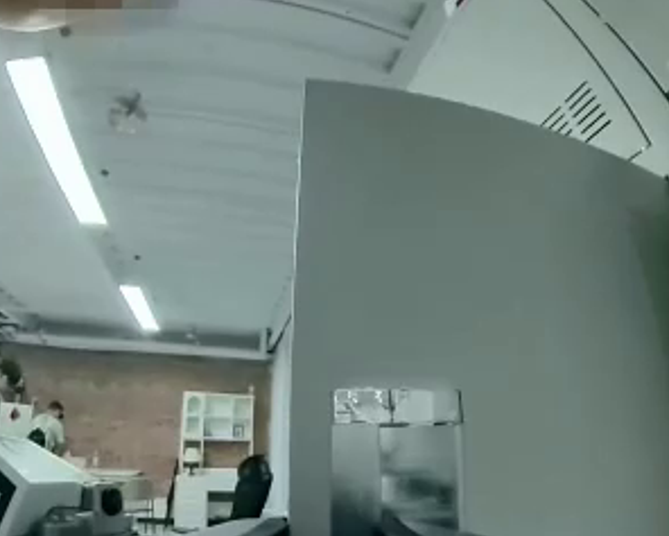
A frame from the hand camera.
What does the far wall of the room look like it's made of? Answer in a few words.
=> Reddish-brown brick
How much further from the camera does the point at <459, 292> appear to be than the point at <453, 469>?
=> 2.4 centimeters
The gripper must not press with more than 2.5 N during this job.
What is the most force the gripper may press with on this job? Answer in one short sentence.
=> The gripper may press with at most 2.5 N.
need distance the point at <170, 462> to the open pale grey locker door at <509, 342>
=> 507.6 centimeters
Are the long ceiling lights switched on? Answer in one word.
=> Yes
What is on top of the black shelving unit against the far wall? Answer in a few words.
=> The shelving unit is white, not black.
